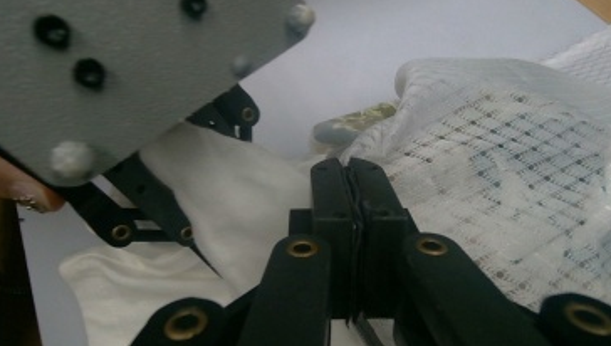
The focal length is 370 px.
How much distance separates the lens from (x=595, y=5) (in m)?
0.372

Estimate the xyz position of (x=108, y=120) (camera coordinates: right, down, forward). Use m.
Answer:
(-0.041, -0.011, 0.076)

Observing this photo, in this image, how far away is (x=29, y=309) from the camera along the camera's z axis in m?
0.226

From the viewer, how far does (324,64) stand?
0.303 m

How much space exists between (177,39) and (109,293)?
0.183 meters

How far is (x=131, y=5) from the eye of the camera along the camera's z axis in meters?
0.071

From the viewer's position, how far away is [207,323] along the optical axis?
0.055 m

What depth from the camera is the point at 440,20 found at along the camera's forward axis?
12.96 inches

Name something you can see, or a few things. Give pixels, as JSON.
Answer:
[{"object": "mesh laundry bag", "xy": [511, 182]}]

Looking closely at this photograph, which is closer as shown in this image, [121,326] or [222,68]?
[222,68]

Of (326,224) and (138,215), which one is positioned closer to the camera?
(326,224)

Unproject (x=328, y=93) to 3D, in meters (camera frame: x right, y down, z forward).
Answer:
(0.018, -0.063, 0.289)

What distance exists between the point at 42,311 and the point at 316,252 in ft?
0.713

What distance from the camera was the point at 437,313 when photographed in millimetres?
56

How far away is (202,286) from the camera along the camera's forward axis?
0.206 meters

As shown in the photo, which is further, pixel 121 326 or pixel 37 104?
pixel 121 326

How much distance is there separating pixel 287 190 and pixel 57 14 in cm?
6.8
